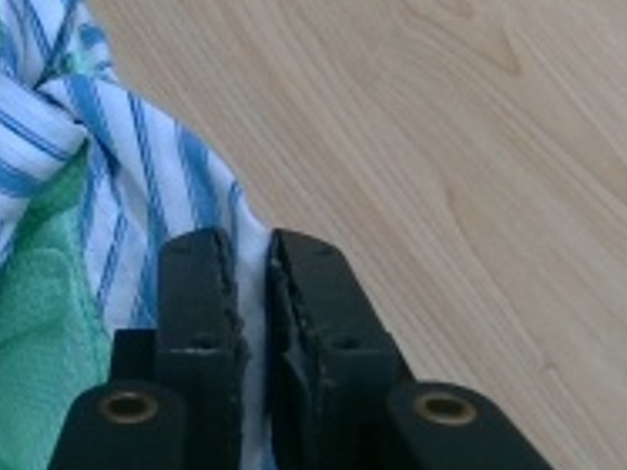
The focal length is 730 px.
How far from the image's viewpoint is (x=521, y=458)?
66 millimetres

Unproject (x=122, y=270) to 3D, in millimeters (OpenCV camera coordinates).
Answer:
(-25, 5, 93)

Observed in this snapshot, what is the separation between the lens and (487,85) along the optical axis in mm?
248

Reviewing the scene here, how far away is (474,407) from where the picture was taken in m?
0.073

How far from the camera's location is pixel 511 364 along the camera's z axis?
217mm

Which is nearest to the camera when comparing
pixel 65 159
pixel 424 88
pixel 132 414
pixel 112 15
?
pixel 132 414

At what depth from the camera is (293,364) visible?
0.082 metres

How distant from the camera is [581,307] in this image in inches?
9.03

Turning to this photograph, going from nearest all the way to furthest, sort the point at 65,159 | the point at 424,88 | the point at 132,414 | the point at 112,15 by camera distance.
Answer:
the point at 132,414 < the point at 65,159 < the point at 112,15 < the point at 424,88

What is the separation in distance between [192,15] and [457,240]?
106 mm

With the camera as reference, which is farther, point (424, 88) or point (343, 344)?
point (424, 88)

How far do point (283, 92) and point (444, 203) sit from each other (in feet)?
0.193

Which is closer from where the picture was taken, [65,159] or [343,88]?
[65,159]

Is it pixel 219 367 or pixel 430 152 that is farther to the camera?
pixel 430 152

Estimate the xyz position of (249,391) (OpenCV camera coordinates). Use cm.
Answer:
(-0.8, 2.0, 9.1)

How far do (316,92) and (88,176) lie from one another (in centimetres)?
14.4

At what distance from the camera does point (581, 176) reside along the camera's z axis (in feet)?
0.804

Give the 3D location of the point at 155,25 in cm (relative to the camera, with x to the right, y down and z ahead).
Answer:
(-4.9, -6.5, 22.2)

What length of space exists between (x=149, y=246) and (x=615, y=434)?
6.72 inches

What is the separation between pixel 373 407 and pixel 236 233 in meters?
0.028

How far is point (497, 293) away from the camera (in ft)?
0.733

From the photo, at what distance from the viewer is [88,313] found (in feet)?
0.316
